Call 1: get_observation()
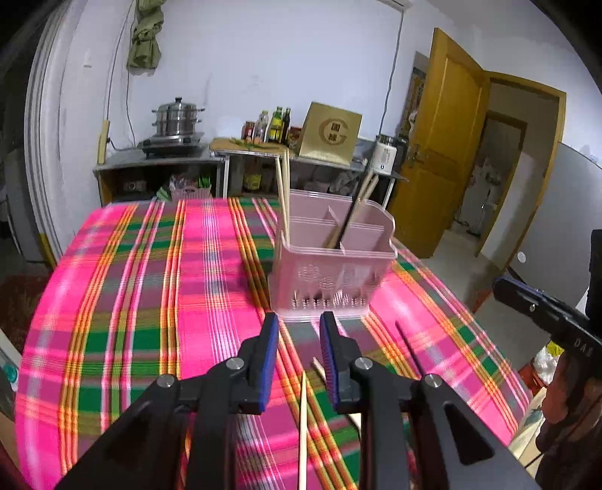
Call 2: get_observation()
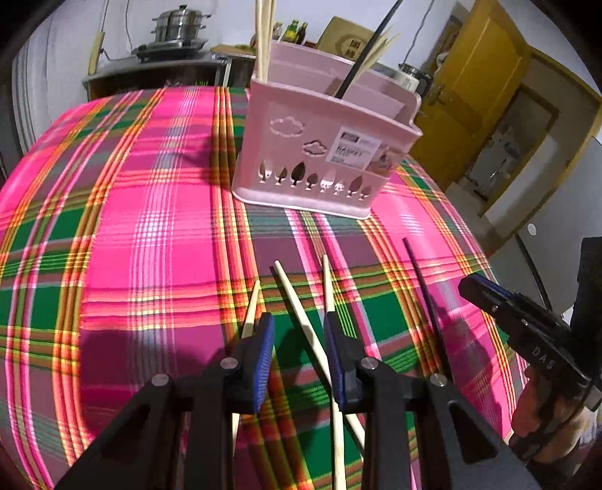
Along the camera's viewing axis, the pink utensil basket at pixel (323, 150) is 16.8 cm out.
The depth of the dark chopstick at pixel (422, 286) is 20.6 cm.
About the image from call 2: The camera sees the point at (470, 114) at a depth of 106.2 cm.
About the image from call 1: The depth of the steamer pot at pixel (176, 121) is 92.8 cm.
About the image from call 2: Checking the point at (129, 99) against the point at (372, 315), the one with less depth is the point at (372, 315).
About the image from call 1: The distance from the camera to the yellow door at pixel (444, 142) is 130.2 cm.
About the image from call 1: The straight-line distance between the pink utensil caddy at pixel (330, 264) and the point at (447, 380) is 24.0 cm.
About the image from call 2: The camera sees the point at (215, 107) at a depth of 31.0 cm.
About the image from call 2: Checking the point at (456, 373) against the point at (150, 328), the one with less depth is the point at (150, 328).
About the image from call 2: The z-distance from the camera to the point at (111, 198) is 15.8 cm.
